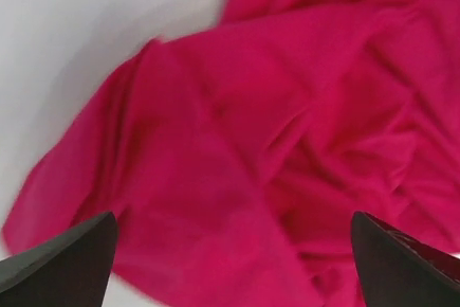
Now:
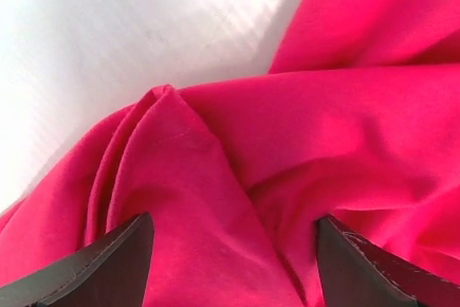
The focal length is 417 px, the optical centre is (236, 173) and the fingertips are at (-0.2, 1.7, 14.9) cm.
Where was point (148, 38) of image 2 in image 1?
[142, 19]
